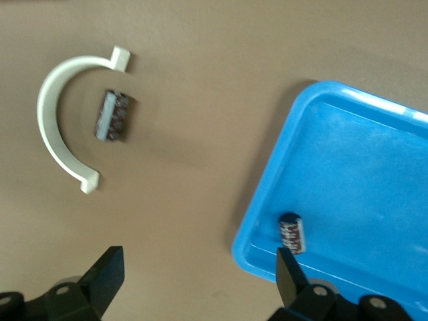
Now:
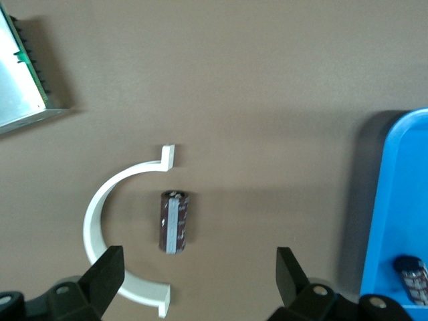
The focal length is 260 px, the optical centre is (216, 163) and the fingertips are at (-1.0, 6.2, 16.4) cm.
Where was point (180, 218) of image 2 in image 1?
[114, 112]
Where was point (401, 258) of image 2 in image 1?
[288, 214]
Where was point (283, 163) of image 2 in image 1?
[215, 100]
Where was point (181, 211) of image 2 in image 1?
[116, 107]
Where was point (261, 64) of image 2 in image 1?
[219, 3]
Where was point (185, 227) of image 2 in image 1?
[119, 123]
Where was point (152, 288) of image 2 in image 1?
[84, 168]
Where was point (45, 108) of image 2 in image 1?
out of view
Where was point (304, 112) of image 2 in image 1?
[244, 59]
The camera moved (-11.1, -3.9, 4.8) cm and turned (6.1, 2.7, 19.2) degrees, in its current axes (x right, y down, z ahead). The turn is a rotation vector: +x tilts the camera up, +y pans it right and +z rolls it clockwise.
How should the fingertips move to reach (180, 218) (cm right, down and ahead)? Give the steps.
In image 1: (114, 112)
Lens distortion: small
Corrected for the turn = (114, 112) rotated by (-6.1, -2.7, -19.2) degrees = (94, 178)
Parallax in x = 94 - 180 = -86 px
Pixels from centre = 94 - 216 = -122 px
Depth = (focal length · move right - pixels from centre · move ahead) / parallax = (260 · (-11.1) - (-122) · 4.8) / (-86) = (-2886 - (-585.6)) / (-86) = -2300.4 / (-86) = 26.7 cm
Right of the camera = (x - centre x) · depth / focal length = (180 - 216) · 26.7 / 260 = -3.7 cm
Down from the camera = (y - centre y) · depth / focal length = (218 - 163) · 26.7 / 260 = 5.6 cm
Offset = (right, down, depth) - fingertips = (-3.7, 5.6, 26.7) - (-1.0, 6.2, 16.4) = (-2.7, -0.6, 10.3) cm
Between the fingers? no
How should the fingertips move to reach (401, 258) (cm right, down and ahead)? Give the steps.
In image 1: (288, 214)
Lens distortion: small
Corrected for the turn = (288, 214) rotated by (-6.1, -2.7, -19.2) degrees = (294, 217)
Parallax in x = 294 - 401 = -107 px
Pixels from centre = 294 - 216 = 78 px
Depth = (focal length · move right - pixels from centre · move ahead) / parallax = (260 · (-11.1) - 78 · 4.8) / (-107) = (-2886 - 374.4) / (-107) = -3260.4 / (-107) = 30.5 cm
Right of the camera ≈ 22.0 cm
Down from the camera ≈ 11.3 cm
Offset = (right, down, depth) - fingertips = (22.0, 11.3, 30.5) - (-1.0, 6.2, 16.4) = (23.0, 5.1, 14.1) cm
Between the fingers? no
